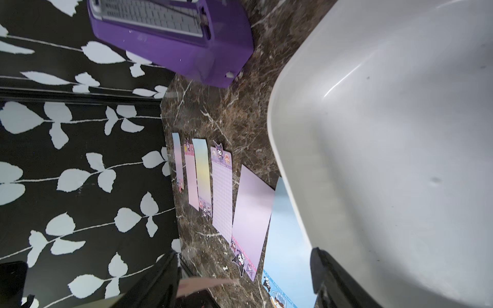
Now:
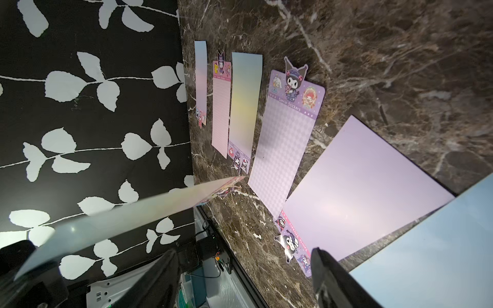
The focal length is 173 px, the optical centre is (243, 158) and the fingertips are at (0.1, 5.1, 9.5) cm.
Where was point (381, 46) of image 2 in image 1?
[242, 133]
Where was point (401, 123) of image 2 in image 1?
[255, 163]
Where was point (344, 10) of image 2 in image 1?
[228, 119]
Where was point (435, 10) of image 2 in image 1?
[251, 119]
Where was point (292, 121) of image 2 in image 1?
[224, 173]
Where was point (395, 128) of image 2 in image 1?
[255, 166]
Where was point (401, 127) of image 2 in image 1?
[256, 165]
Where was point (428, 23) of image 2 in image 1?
[250, 125]
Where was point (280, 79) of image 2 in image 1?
[214, 151]
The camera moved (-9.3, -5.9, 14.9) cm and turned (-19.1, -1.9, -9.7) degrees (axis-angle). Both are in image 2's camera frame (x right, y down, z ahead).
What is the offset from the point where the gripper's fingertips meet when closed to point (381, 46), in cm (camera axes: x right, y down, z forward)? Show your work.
In image 1: (242, 133)
Lens distortion: small
With the camera's turn undone = (242, 133) rotated by (19.1, 1.9, 9.7) degrees = (258, 70)
Disparity in x = 258 - 381 = -123 px
Pixels from centre = 258 - 243 = 15 px
Depth = (focal length * move right - pixels from centre * move ahead) / disparity = (173 * (-9.3) - 15 * 14.9) / (-123) = (-1608.9 - 223.5) / (-123) = -1832.4 / (-123) = 14.9 cm
Right of the camera ≈ 11.9 cm
Down from the camera ≈ -9.0 cm
From the fingertips = (right, down, depth) - fingertips = (11.9, -9.0, 14.9) - (0.1, 5.1, 9.5) = (11.8, -14.1, 5.4) cm
If I closed now, would that point be between the fingertips? no
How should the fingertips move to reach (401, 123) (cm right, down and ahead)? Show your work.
In image 1: (255, 163)
Lens distortion: small
With the camera's turn undone = (255, 163) rotated by (19.1, 1.9, 9.7) degrees = (265, 106)
Disparity in x = 265 - 401 = -136 px
Pixels from centre = 265 - 243 = 22 px
Depth = (focal length * move right - pixels from centre * move ahead) / disparity = (173 * (-9.3) - 22 * 14.9) / (-136) = (-1608.9 - 327.8) / (-136) = -1936.7 / (-136) = 14.2 cm
Right of the camera ≈ 12.9 cm
Down from the camera ≈ -2.7 cm
From the fingertips = (right, down, depth) - fingertips = (12.9, -2.7, 14.2) - (0.1, 5.1, 9.5) = (12.8, -7.8, 4.7) cm
If I closed now, would that point be between the fingertips? no
